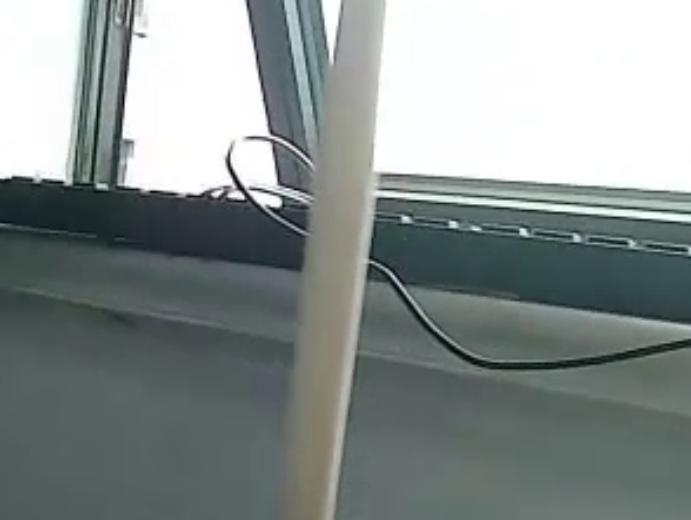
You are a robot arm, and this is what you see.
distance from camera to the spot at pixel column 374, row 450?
Roughly 0.440 m
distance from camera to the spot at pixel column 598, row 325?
Roughly 0.350 m
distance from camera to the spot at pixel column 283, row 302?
Roughly 0.438 m
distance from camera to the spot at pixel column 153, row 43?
Roughly 0.889 m
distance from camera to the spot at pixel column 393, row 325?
Roughly 0.404 m
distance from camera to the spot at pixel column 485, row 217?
Roughly 0.860 m
